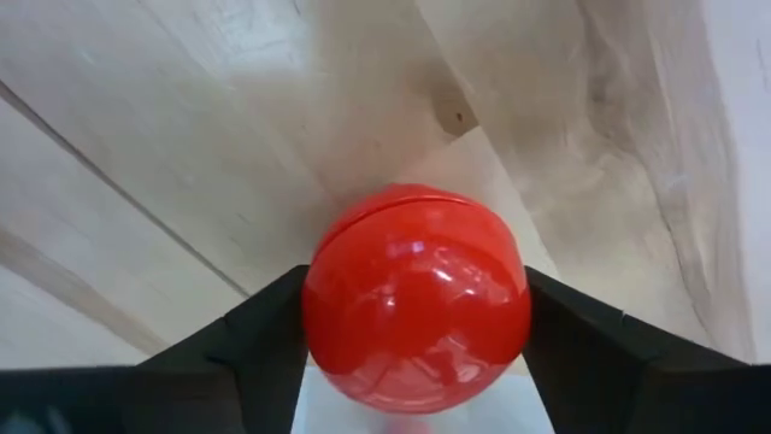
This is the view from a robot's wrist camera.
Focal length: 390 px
**Question:** How much do the fingers need to go left or right to get in line with the red ball, in millimetres? No need to be exact.
**Answer:** Left 4 millimetres.

